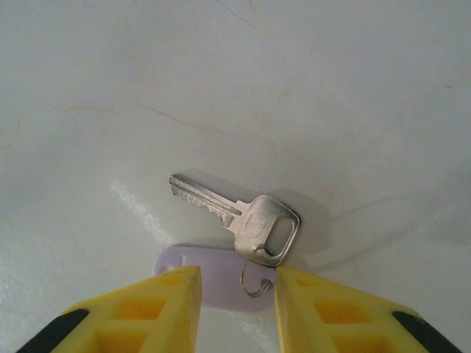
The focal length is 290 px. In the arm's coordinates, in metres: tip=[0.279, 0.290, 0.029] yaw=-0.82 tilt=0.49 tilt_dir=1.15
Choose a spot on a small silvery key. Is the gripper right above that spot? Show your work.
Small silvery key: pixel (236, 213)
Going straight down, the gripper lands at: (246, 264)
Offset right in the picture ≈ -0.004 m
Offset up in the picture ≈ 0.020 m
Picture right, in the arm's axes = (cos(yaw), sin(yaw)) = (cos(-0.82), sin(-0.82)) = (0.682, -0.731)
Picture up, in the arm's axes = (-sin(yaw), cos(yaw)) = (0.731, 0.682)
Move = offset right × picture right + offset up × picture up = -0.004 × (0.682, -0.731) + 0.020 × (0.731, 0.682) = (0.012, 0.017) m
Goal = tip + move = (0.279, 0.290) + (0.012, 0.017) = (0.291, 0.307) m
Distance to move = √(0.012² + 0.017²) = 0.021 m
Lined up (within 0.02 m)? 0.021 ≥ 0.02, so no
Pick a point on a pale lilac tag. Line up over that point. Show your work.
Pale lilac tag: pixel (216, 287)
Going straight down, the gripper lands at: (246, 264)
Offset right in the picture ≈ -0.012 m
Offset up in the picture ≈ -0.010 m
Picture right, in the arm's axes = (cos(yaw), sin(yaw)) = (cos(-0.82), sin(-0.82)) = (0.682, -0.731)
Picture up, in the arm's axes = (-sin(yaw), cos(yaw)) = (0.731, 0.682)
Move = offset right × picture right + offset up × picture up = -0.012 × (0.682, -0.731) + (-0.010) × (0.731, 0.682) = (-0.015, 0.002) m
Goal = tip + move = (0.279, 0.290) + (-0.015, 0.002) = (0.264, 0.292) m
Distance to move = √((-0.015)² + 0.002²) = 0.015 m
Already lined up (within 0.02 m)? 0.015 < 0.02, so yes
